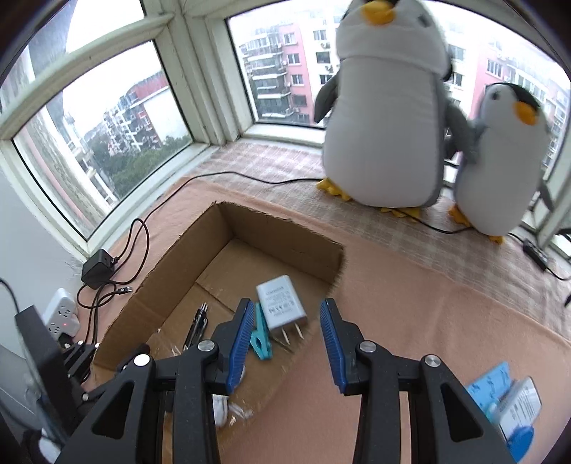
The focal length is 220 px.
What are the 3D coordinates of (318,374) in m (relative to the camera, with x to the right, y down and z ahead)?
(0.029, 0.117, 0.179)

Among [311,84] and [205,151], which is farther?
[205,151]

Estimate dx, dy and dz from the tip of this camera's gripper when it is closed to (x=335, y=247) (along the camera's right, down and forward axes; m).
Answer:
(0.040, -0.036, 0.054)

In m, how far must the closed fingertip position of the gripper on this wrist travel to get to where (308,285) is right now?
0.102

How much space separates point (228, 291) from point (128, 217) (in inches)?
12.60

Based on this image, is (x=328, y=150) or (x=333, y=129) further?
(x=328, y=150)

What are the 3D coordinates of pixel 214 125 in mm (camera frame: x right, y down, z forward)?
(-170, -288, 442)

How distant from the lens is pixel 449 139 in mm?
182

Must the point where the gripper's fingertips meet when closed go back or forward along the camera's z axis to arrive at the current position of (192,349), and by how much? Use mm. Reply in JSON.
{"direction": "back", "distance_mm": 56}

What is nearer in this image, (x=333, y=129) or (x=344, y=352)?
(x=344, y=352)

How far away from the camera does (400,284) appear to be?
21.5 centimetres

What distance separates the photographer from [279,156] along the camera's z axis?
0.405 metres

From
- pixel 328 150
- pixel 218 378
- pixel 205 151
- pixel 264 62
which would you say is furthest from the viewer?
pixel 205 151

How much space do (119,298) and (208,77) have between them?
46.0 centimetres

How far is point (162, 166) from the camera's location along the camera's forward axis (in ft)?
1.416

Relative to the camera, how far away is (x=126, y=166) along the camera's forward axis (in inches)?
14.29

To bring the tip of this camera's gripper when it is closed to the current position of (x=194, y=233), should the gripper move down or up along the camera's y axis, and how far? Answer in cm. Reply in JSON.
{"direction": "up", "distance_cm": 5.2}

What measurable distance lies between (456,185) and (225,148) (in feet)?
1.564

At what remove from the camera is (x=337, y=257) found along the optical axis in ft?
0.626

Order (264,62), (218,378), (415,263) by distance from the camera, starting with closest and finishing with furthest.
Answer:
(218,378) < (415,263) < (264,62)

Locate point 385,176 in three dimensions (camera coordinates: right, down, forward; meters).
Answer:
(0.117, -0.083, 0.231)

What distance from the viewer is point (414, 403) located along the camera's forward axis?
55 millimetres

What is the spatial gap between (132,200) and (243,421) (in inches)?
17.94

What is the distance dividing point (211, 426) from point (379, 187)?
272mm

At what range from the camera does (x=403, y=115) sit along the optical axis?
6.76 inches

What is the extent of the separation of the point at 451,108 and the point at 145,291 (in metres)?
0.391

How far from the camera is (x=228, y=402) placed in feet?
0.549
